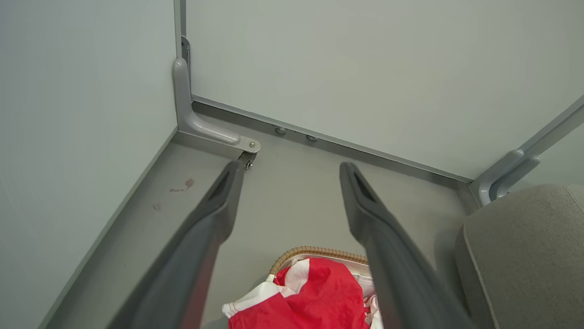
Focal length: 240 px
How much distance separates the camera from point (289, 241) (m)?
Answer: ~0.563 m
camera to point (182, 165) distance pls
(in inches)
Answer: ~23.8 in
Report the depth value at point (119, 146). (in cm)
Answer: ~36.3 cm
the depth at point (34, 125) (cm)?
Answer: ~21.1 cm
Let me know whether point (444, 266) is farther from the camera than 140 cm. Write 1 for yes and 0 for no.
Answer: 0
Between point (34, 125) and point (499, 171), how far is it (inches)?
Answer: ~40.3 in
